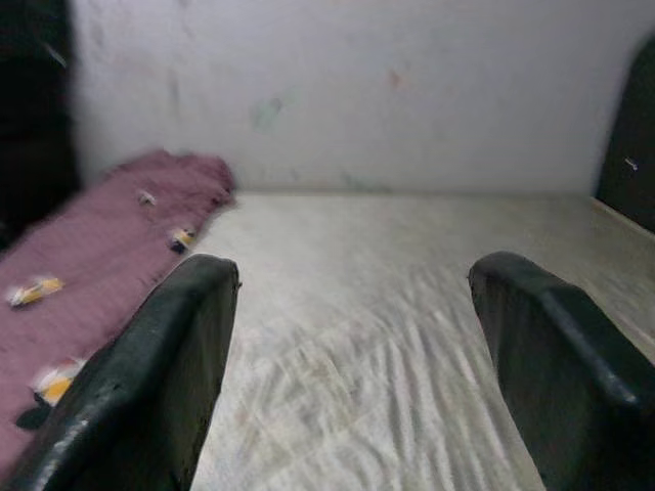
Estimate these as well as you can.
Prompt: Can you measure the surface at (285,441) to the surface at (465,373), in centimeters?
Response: About 30.5 centimeters, straight-line.

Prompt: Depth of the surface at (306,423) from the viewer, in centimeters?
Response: The camera is 58.2 centimeters from the surface at (306,423).

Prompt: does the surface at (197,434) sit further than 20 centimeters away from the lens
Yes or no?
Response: no

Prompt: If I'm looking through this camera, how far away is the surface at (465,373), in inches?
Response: Approximately 26.3 inches.

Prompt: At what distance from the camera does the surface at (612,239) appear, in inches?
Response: Roughly 43.8 inches.

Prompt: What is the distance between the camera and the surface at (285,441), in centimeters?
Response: It's about 55.7 centimeters away.

